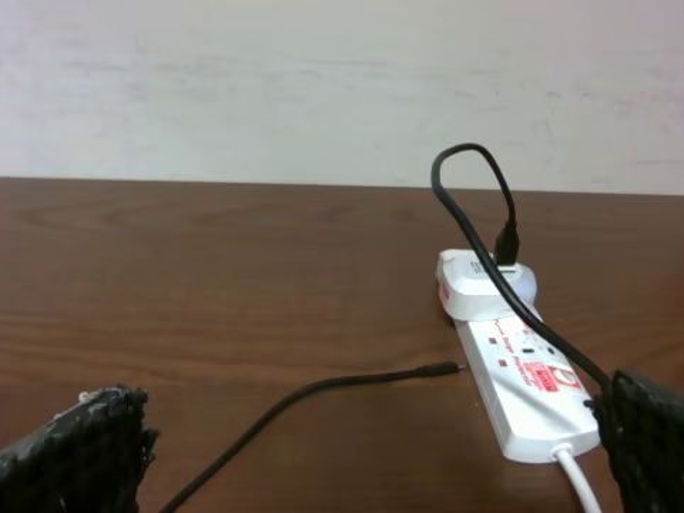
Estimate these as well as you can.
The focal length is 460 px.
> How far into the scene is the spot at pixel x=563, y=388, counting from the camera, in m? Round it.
Roughly 0.28 m from the viewpoint.
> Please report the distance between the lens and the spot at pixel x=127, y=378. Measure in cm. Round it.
About 32 cm.
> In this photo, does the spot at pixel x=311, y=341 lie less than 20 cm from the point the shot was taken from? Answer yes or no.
no
